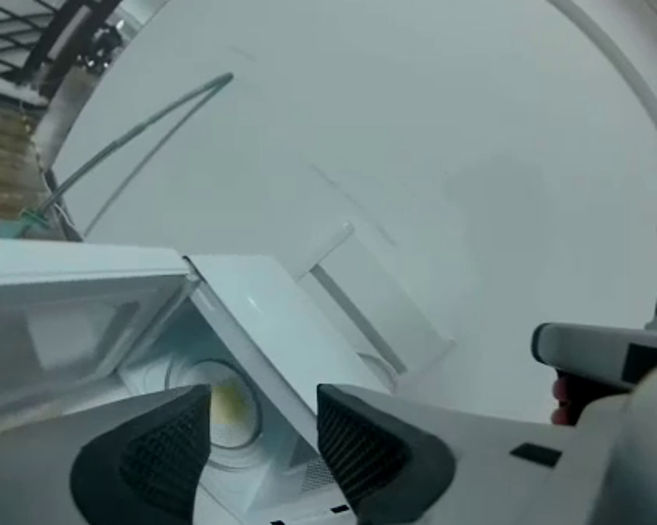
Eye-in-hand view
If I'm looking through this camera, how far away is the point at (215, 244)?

22.1 inches

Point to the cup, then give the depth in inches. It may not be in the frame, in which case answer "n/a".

n/a

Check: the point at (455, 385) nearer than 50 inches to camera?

yes

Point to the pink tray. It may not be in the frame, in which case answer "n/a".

n/a

